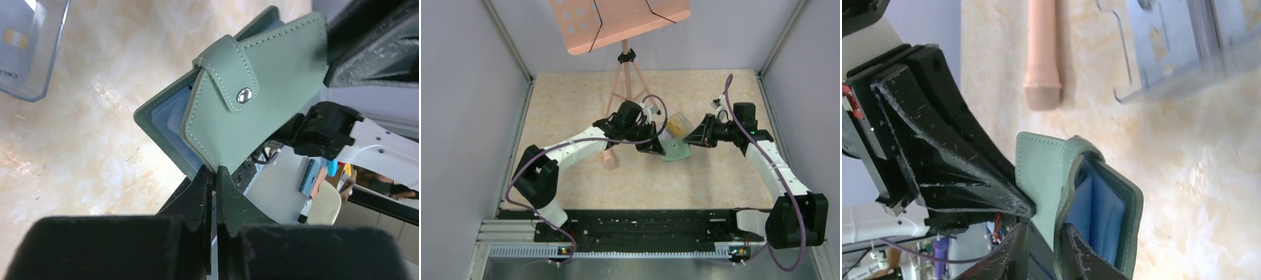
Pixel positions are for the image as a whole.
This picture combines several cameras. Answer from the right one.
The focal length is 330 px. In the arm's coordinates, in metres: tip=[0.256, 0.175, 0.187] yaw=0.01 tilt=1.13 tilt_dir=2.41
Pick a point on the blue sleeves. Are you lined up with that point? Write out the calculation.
Blue sleeves: pixel (1096, 215)
Where the gripper would land if lowered straight down: (1252, 183)
Error right in the picture ≈ 0.005 m (measured in the arm's xy plane; from this camera angle, the point appears left of the landing spot)
Error up in the picture ≈ 0.003 m
Picture right, in the arm's axes = (cos(yaw), sin(yaw)) = (cos(0.01), sin(0.01)) = (1.000, 0.010)
Picture up, in the arm's axes = (-sin(yaw), cos(yaw)) = (-0.010, 1.000)
Move = error right × picture right + error up × picture up = 0.005 × (1.000, 0.010) + 0.003 × (-0.010, 1.000) = (0.005, 0.003) m
Target = tip + move = (0.256, 0.175) + (0.005, 0.003) = (0.261, 0.178) m
Distance to move = √(0.005² + 0.003²) = 0.006 m
Lined up (within 0.02 m)? 0.006 < 0.02, so yes
